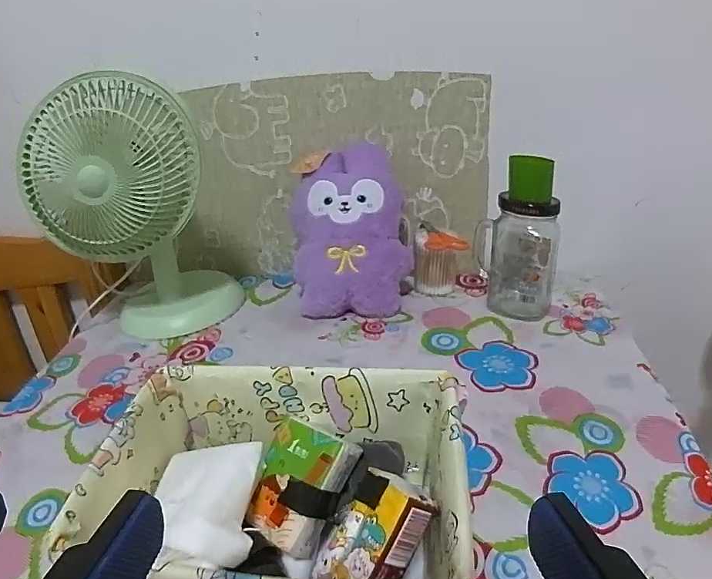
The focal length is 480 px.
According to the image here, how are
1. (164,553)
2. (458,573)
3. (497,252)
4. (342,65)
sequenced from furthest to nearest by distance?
(342,65)
(497,252)
(164,553)
(458,573)

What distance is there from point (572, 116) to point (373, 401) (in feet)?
1.66

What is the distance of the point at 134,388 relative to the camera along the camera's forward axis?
1.465 ft

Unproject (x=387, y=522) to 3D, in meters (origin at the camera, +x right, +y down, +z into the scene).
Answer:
(0.015, 0.107, 0.201)

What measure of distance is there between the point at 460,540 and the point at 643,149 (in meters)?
0.63

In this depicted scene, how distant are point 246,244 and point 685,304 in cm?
70.9

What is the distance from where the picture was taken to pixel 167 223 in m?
0.48

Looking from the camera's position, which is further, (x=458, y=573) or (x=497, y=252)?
(x=497, y=252)

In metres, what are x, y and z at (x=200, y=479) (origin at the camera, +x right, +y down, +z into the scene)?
(-0.086, 0.102, 0.235)

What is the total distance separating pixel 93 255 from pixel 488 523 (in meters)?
0.48

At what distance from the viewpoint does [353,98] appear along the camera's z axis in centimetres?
59.2

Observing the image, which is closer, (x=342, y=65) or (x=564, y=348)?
(x=564, y=348)

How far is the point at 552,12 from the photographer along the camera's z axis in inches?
20.27

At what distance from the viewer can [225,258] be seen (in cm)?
69.6

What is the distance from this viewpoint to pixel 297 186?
2.118 ft

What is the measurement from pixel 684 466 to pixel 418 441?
238mm

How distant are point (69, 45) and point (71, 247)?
363 mm

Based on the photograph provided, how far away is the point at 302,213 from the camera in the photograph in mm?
572

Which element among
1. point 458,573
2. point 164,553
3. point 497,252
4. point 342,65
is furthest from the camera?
point 342,65

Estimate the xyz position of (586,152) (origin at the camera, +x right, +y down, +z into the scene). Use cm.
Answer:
(31.5, -20.0, 58.6)

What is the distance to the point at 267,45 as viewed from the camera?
1.860 ft

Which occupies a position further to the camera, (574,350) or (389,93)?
(389,93)

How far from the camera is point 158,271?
574 millimetres
